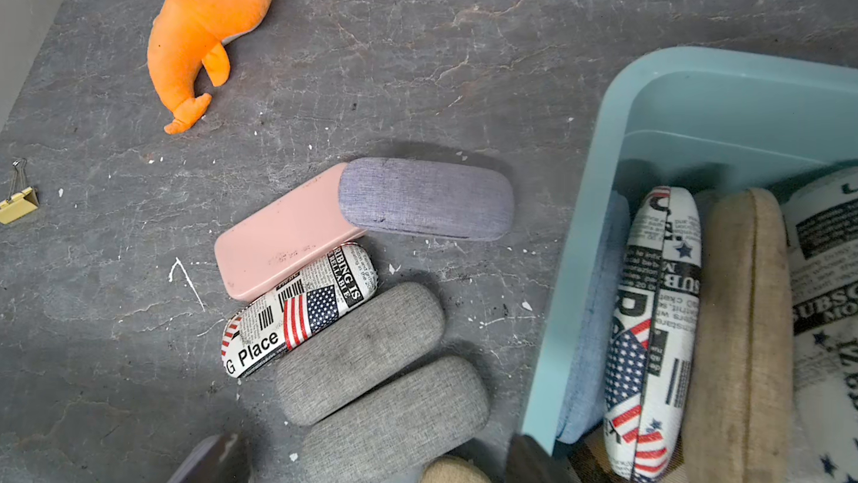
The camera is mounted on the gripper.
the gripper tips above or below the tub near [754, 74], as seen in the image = below
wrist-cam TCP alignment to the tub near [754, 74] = 0.18 m right and 0.06 m up
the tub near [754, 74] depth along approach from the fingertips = 0.14 m
